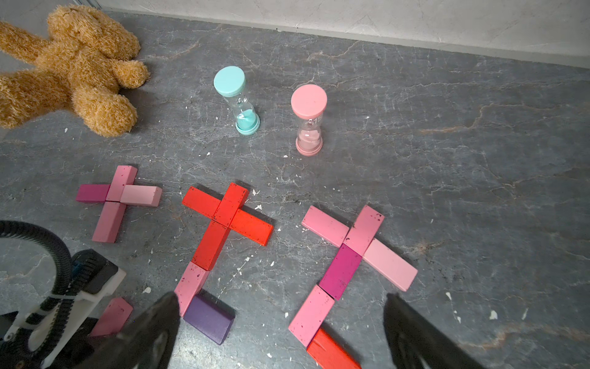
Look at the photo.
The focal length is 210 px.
1. How far laterally do the gripper fingers have to travel to be aligned with the pink cross seen at 118,201? Use millimetres.
left by 275 mm
2. Calculate the tool-frame translation, excluding approach, that aligns the gripper with the red block seen at 332,352. Use millimetres.
right by 55 mm / down by 182 mm
3. Wrist camera view: which way, up or down, to aim the gripper at the purple block seen at 210,317?
down
4. Determine the axial distance between the fingertips and the red block seen at 332,352. Use millimetres.
roughly 72 mm
5. How far must the end effector move forward until its tips are level with the red cross seen at 228,211? Use millimetres.
roughly 195 mm
6. Give me the side offset to the purple block seen at 210,317, measured from the fingertips. Use millimetres.
left by 97 mm
7. Advance the TCP 200 mm along its approach direction: would it remain short of the purple block seen at 210,317? Reply YES or NO.
NO
